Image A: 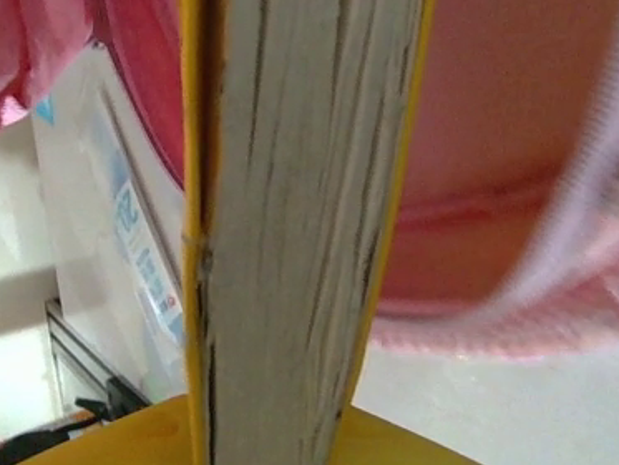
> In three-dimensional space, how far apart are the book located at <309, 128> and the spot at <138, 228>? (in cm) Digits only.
45.1
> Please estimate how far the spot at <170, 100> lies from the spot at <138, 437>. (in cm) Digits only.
22.5
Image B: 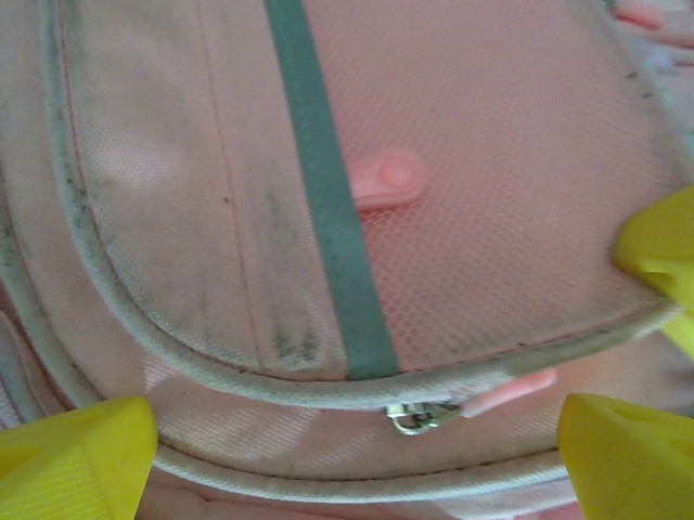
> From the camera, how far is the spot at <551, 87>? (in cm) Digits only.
11.5
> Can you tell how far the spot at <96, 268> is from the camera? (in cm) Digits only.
9.0
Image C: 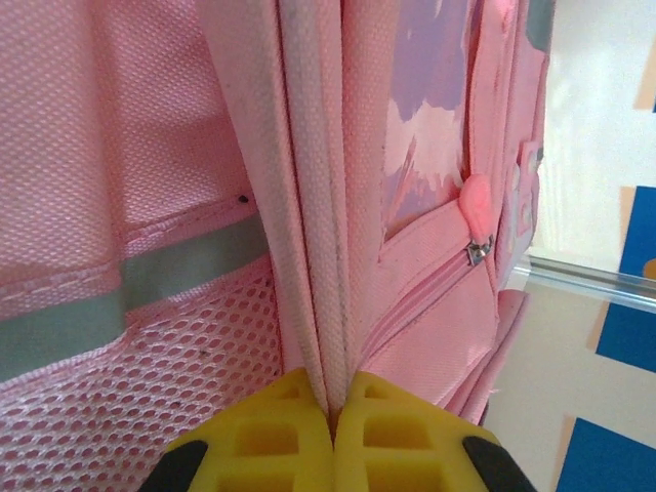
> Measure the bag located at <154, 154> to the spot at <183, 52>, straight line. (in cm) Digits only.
2.1
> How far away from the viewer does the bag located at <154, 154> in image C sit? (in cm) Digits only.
8.3
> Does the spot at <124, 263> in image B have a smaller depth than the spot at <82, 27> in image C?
No.
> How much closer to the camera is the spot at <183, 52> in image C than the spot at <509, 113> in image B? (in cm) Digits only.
3.3
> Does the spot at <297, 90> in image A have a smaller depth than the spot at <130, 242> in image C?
Yes.
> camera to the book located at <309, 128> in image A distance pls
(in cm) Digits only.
5.0
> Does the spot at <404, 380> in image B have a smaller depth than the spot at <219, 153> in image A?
No.
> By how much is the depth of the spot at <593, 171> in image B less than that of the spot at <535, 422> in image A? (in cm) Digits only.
14.0
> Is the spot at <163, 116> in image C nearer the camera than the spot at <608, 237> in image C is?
Yes.
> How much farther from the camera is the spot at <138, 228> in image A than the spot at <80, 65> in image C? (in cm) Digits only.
41.5
